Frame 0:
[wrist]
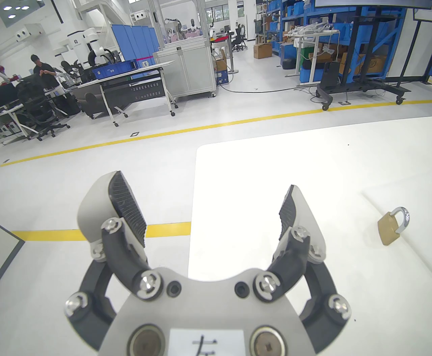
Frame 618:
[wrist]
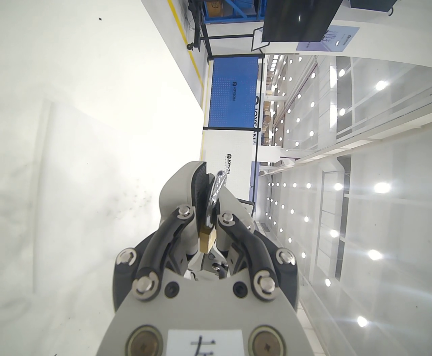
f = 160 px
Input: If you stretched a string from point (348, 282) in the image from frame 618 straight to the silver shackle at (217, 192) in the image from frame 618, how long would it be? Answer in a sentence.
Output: Taking depth into account, point (348, 282) in the image from frame 618 and the silver shackle at (217, 192) in the image from frame 618 are 521.5 cm apart.
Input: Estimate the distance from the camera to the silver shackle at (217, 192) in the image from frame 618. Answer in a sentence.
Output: From the look of it, the silver shackle at (217, 192) in the image from frame 618 is 11.5 cm from the camera.
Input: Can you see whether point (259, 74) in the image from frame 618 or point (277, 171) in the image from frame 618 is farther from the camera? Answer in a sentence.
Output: Out of point (259, 74) in the image from frame 618 and point (277, 171) in the image from frame 618, the one further from the camera is point (277, 171) in the image from frame 618.
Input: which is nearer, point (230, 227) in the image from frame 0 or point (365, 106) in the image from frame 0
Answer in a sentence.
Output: Of point (230, 227) in the image from frame 0 and point (365, 106) in the image from frame 0, the shallower in depth is point (230, 227) in the image from frame 0.
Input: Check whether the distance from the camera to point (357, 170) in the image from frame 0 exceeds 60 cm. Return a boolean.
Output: false
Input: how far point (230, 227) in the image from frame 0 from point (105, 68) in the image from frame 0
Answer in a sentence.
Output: From point (230, 227) in the image from frame 0 to point (105, 68) in the image from frame 0 it is 298.5 cm.
